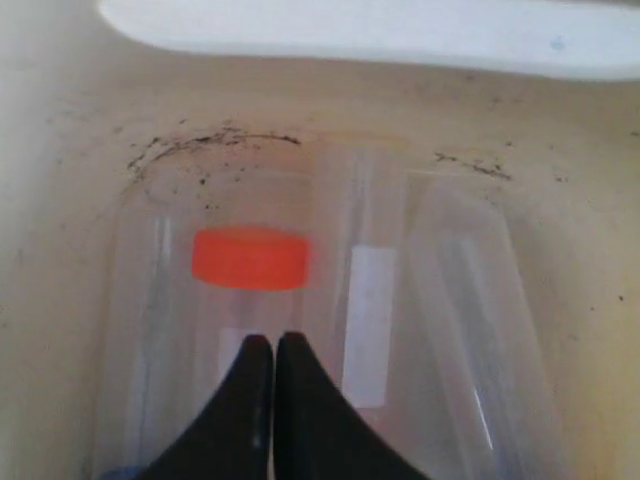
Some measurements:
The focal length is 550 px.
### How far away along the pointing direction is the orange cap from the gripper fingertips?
4.2 cm in the pointing direction.

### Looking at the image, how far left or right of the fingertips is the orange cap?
That's 0.6 cm to the left.

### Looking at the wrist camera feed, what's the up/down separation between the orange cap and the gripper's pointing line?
Go 0.9 cm up.

